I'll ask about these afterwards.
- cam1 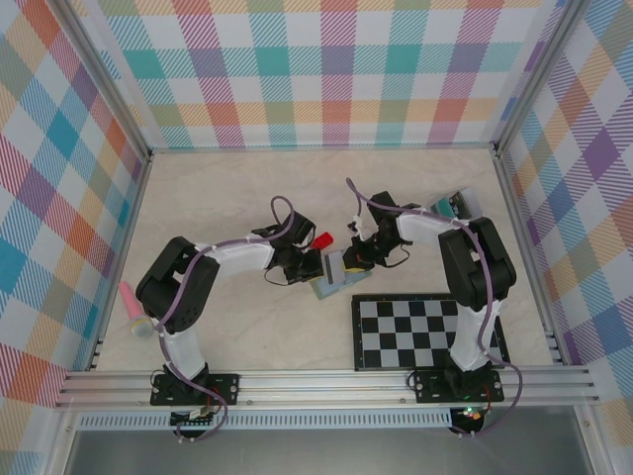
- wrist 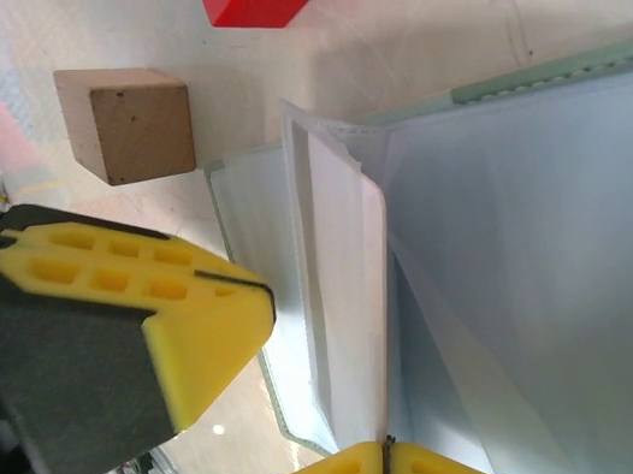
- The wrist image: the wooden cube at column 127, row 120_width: 40 mm.
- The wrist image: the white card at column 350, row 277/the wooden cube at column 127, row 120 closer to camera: The white card.
